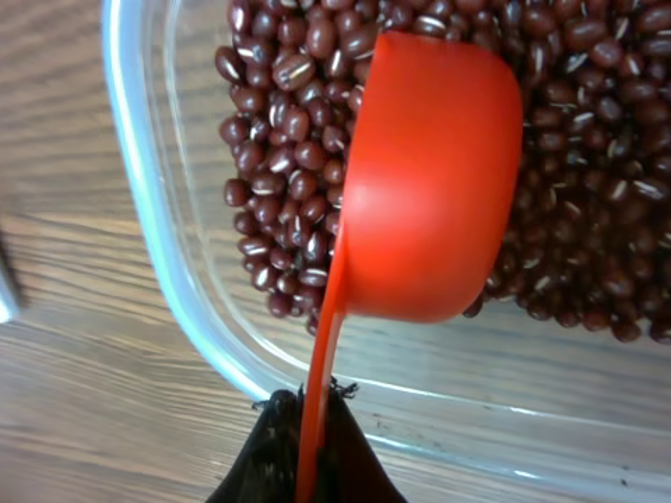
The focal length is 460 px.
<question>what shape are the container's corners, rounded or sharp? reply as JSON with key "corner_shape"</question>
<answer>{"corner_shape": "rounded"}</answer>
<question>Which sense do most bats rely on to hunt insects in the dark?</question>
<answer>They mostly rely on hearing, using echolocation.</answer>
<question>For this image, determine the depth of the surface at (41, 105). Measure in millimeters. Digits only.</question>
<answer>193</answer>
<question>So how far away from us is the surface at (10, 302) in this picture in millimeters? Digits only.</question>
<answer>246</answer>
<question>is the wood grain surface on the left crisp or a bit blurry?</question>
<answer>a bit blurry</answer>
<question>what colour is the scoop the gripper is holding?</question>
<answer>bright red-orange</answer>
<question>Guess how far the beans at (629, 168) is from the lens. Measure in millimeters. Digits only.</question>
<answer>107</answer>
